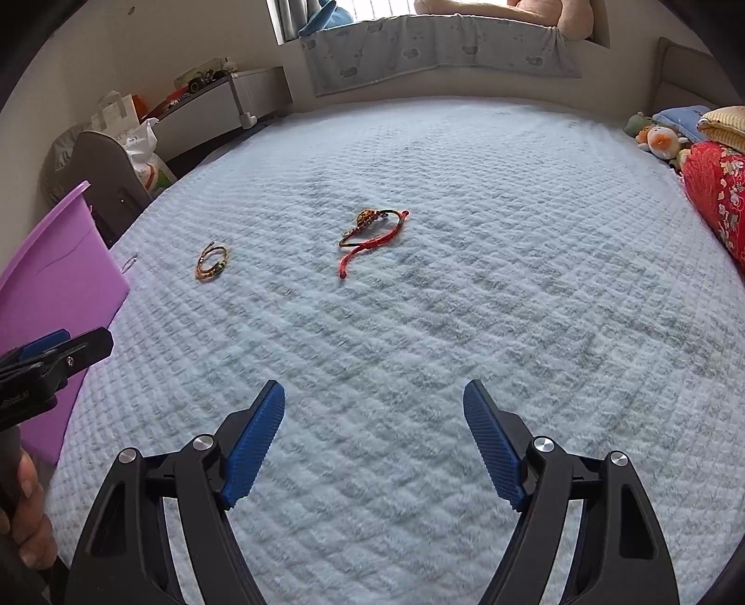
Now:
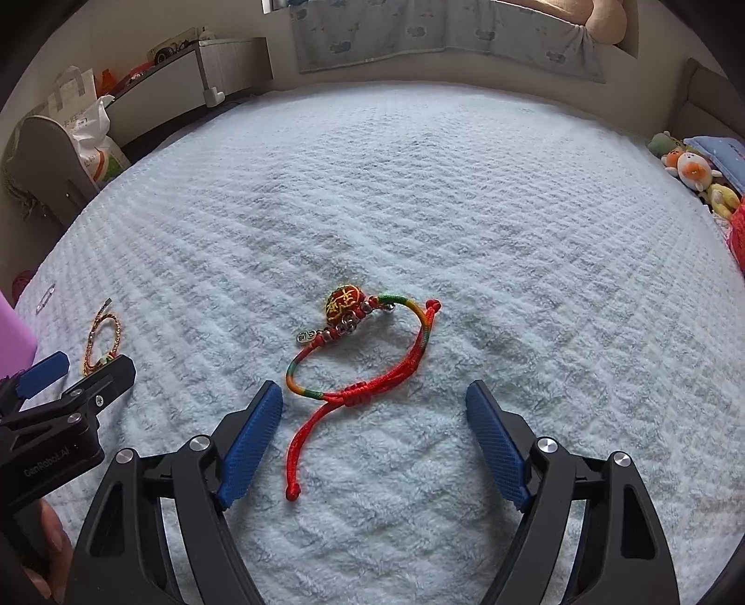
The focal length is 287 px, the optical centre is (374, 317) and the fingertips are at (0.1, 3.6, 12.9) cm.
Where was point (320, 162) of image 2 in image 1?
[346, 164]
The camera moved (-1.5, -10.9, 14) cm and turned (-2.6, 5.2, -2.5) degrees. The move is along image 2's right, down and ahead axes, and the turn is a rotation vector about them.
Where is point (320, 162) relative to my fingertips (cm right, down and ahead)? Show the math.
Same point in image 1: (346, 164)
Lens distortion: too large to triangulate
Depth by eye ~ 25.8 cm
Right of the camera ~ -5.5 cm
Down from the camera ~ -15.9 cm
Offset = (right, down, depth) - fingertips = (-5.5, -15.9, 25.8) - (0.1, 3.6, 12.9) = (-5.6, -19.5, 12.9) cm
Between the fingers? no
